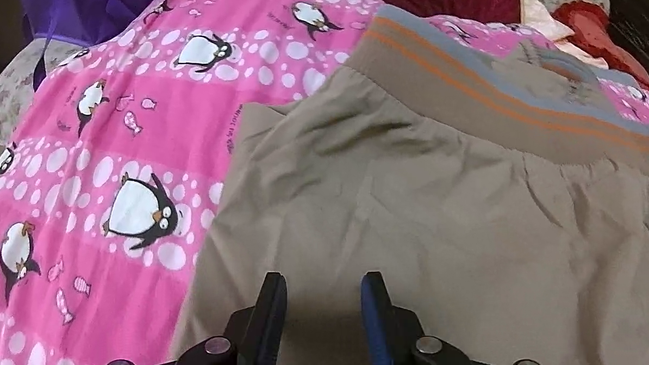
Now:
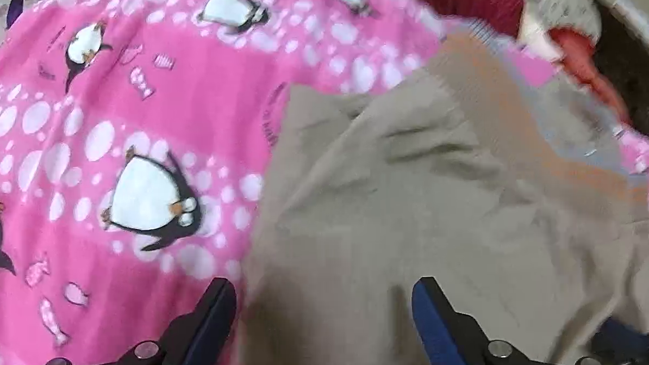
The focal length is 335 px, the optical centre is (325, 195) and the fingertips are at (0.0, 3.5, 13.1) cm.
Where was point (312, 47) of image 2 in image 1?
[269, 68]
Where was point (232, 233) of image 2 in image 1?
[199, 231]
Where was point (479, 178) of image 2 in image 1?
[429, 150]
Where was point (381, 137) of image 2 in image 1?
[300, 133]
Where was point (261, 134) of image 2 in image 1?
[225, 149]
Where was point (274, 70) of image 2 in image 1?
[235, 95]
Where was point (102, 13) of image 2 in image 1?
[102, 72]
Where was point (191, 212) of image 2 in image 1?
[167, 218]
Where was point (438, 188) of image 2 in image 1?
[380, 169]
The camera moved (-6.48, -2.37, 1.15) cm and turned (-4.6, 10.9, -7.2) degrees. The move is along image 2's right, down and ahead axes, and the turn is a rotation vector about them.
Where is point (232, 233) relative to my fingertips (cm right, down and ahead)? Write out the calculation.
In image 1: (199, 231)
Lens distortion: small
Corrected for the turn = (199, 231) rotated by (4.6, -10.9, 7.2) degrees = (118, 184)
Shift in x = 118 − 232 = -114 px
Pixels from centre = 118 − 325 = -207 px
Depth = (focal length × move right − pixels from centre × move ahead) ÷ shift = (335 × (-6.48) − (-207) × 1.15) ÷ (-114) = (-2170.8 − (-238.05)) ÷ (-114) = -1932.75 ÷ (-114) = 17.0 cm
Right of the camera = (x − centre x) × depth ÷ focal length = (232 − 325) × 17.0 ÷ 335 = -4.7 cm
Down from the camera = (y − centre y) × depth ÷ focal length = (233 − 195) × 17.0 ÷ 335 = 1.9 cm
From the fingertips = (right, down, depth) − fingertips = (-4.7, 1.9, 17.0) − (0.0, 3.5, 13.1) = (-4.7, -1.6, 3.9) cm
Would closing now pinch that exact spot? no
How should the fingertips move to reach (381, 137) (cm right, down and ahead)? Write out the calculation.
In image 1: (300, 133)
Lens distortion: small
Corrected for the turn = (300, 133) rotated by (4.6, -10.9, 7.2) degrees = (243, 95)
Shift in x = 243 − 381 = -138 px
Pixels from centre = 243 − 325 = -82 px
Depth = (focal length × move right − pixels from centre × move ahead) ÷ shift = (335 × (-6.48) − (-82) × 1.15) ÷ (-138) = (-2170.8 − (-94.3)) ÷ (-138) = -2076.5 ÷ (-138) = 15.0 cm
Right of the camera = (x − centre x) × depth ÷ focal length = (381 − 325) × 15.0 ÷ 335 = 2.5 cm
Down from the camera = (y − centre y) × depth ÷ focal length = (137 − 195) × 15.0 ÷ 335 = -2.6 cm
From the fingertips = (right, down, depth) − fingertips = (2.5, -2.6, 15.0) − (0.0, 3.5, 13.1) = (2.5, -6.1, 1.9) cm
Would closing now pinch that exact spot? no
